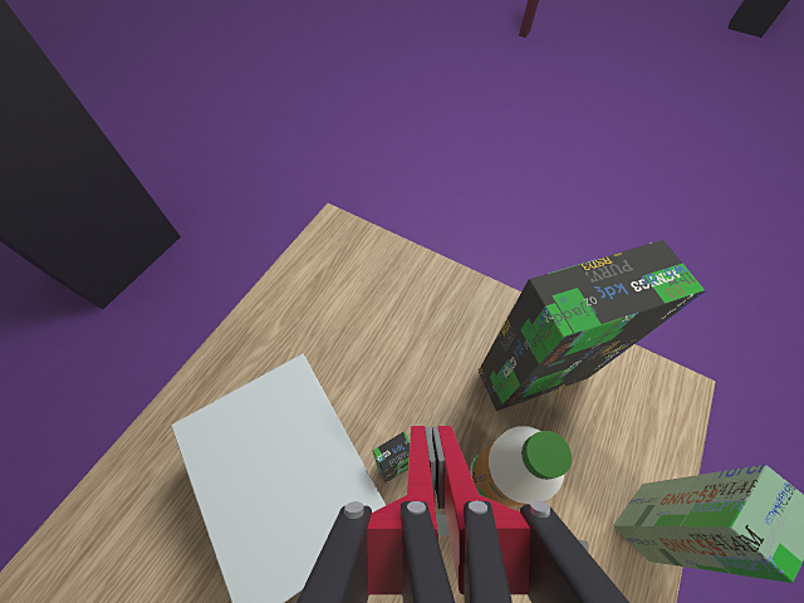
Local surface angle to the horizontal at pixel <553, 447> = 0°
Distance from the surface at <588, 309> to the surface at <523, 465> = 0.12 metres
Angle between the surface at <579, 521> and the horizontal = 0°
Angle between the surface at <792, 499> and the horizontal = 0°
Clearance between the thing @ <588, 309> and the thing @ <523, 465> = 0.04 metres
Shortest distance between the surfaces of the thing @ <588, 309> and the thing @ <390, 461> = 0.11 metres
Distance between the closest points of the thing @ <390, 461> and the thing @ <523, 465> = 0.06 metres
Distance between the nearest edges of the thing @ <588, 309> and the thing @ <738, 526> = 0.11 metres
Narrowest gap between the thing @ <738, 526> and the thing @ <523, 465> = 0.09 metres
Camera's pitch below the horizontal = 61°
